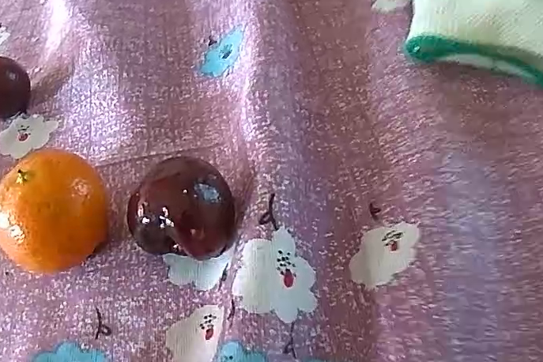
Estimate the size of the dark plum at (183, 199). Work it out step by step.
True size ~ 2.6 cm
Edges: (178, 254), (188, 155)
Apparent size = sqrt((188 - 178)**2 + (254 - 155)**2) = 100 px
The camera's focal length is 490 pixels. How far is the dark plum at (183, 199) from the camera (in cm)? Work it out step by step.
Distance = focal length * true size / apparent size = 490 * 2.6 / 100 = 12.7 cm
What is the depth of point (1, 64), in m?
0.152
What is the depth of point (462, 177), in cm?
13.6
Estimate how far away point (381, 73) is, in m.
0.164
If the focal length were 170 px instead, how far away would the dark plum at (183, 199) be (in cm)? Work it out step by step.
Distance = focal length * true size / apparent size = 170 * 2.6 / 100 = 4.4 cm
